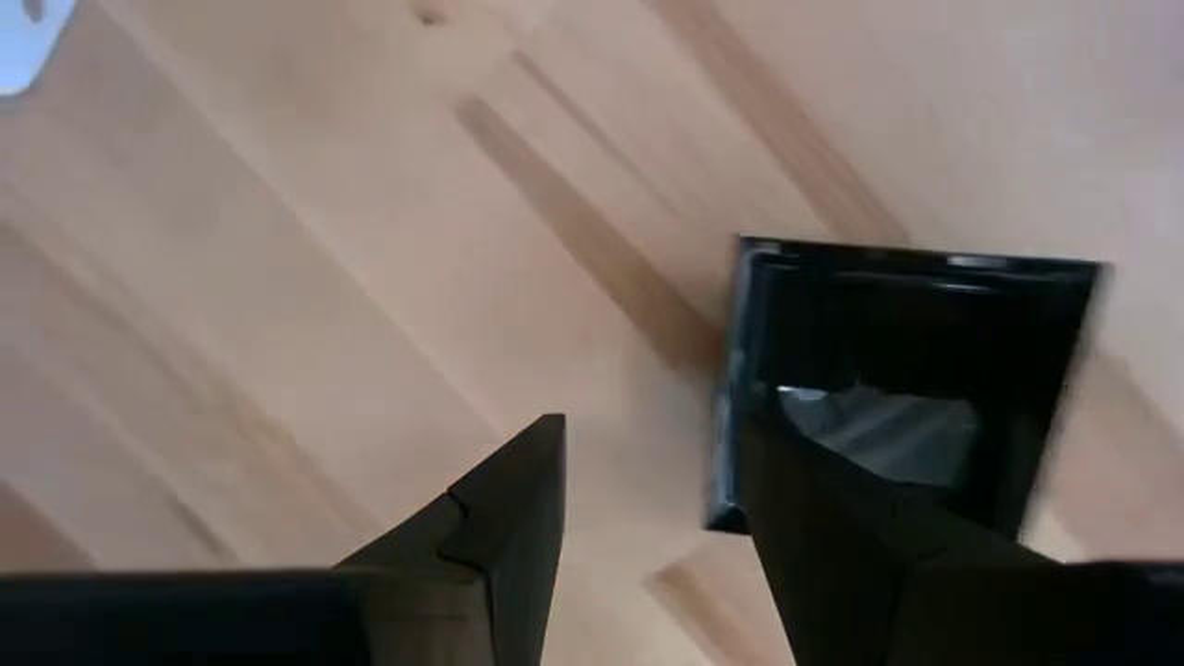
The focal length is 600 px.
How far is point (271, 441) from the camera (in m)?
0.159
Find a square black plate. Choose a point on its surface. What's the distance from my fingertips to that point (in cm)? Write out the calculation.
Where the fingertips would meet: pixel (661, 434), depth ≈ 10.9 cm
Square black plate: pixel (907, 398), depth ≈ 11.2 cm
Forward = object depth − fingertip depth = 11.2 − 10.9 = 0.3 cm
Right of the fingertips ≈ 4.7 cm
Down from the fingertips ≈ -0.6 cm
Total distance = √(forward² + right² + down²) = √(0.3² + 4.7² + (-0.6)²) = 4.7 cm
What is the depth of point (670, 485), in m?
0.145
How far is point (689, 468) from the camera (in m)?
0.143
